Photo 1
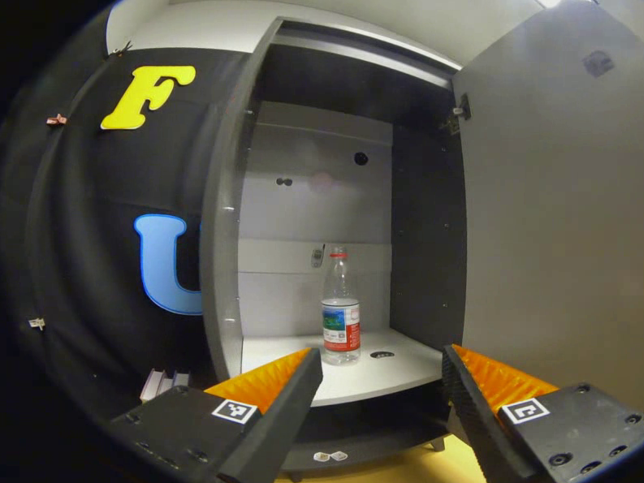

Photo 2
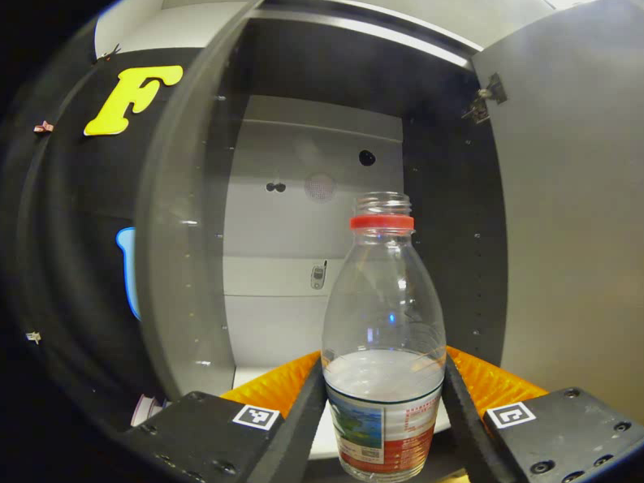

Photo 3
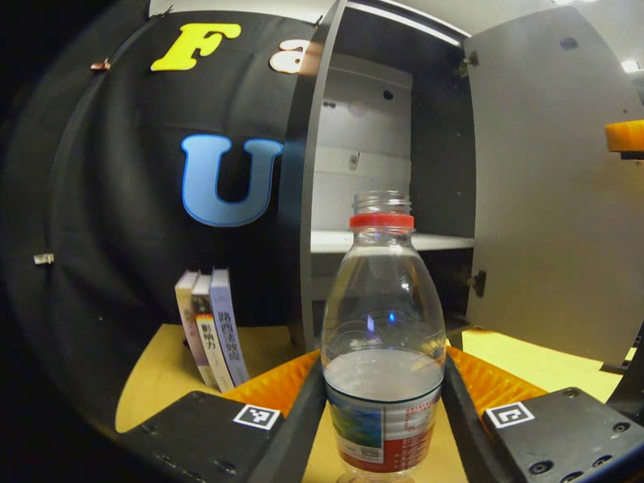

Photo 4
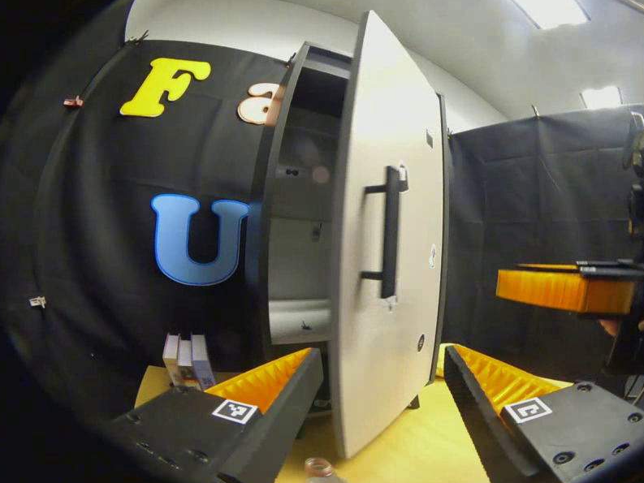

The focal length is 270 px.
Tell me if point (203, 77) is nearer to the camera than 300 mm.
No
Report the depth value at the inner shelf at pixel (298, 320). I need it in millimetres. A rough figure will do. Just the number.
521
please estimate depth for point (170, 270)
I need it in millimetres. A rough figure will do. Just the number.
731
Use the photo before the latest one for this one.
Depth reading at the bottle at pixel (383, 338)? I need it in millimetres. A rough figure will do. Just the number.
98
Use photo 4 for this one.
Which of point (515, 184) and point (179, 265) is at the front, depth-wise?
point (179, 265)
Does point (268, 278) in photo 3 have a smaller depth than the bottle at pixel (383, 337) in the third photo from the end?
No
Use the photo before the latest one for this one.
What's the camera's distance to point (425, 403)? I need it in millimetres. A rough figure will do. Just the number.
89
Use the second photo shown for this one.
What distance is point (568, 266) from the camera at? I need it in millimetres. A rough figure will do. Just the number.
170
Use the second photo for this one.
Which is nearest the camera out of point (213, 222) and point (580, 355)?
point (580, 355)
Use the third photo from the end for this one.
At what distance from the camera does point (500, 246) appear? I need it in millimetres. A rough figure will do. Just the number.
269
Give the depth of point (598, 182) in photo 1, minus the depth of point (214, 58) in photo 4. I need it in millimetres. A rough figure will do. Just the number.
-614
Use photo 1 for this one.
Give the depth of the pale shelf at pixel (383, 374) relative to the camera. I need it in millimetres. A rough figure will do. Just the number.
360
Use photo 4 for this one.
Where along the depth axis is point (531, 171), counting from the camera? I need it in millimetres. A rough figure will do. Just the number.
951
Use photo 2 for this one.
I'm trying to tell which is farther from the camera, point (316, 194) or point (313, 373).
point (316, 194)
